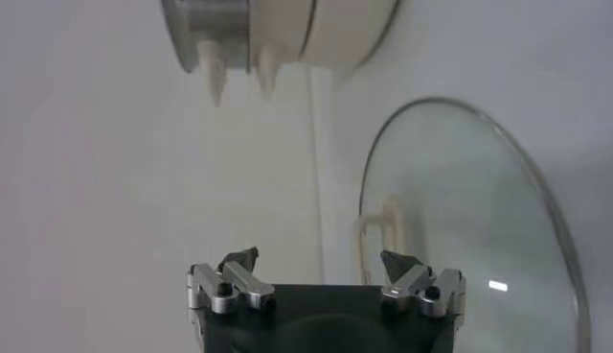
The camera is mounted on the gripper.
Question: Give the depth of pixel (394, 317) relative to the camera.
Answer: 14.4 centimetres

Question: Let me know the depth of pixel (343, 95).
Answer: 47.1 centimetres

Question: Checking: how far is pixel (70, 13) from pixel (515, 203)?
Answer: 74.7 centimetres

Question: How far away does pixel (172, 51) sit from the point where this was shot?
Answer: 60.6 centimetres

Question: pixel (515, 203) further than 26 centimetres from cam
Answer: nope

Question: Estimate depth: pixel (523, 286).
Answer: 20.1 centimetres

